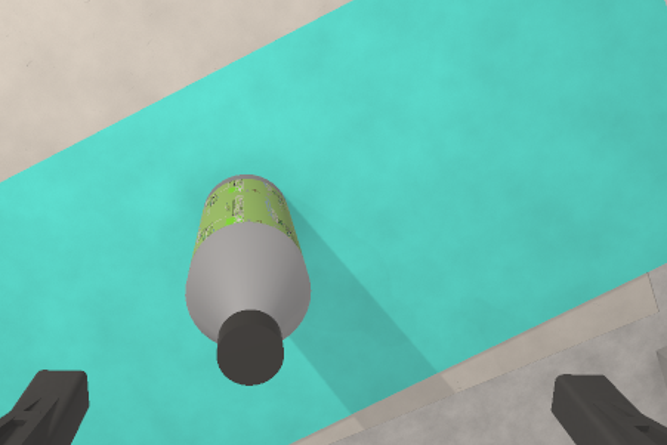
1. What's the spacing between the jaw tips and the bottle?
16.1 cm.
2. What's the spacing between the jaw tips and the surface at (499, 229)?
38.2 cm.
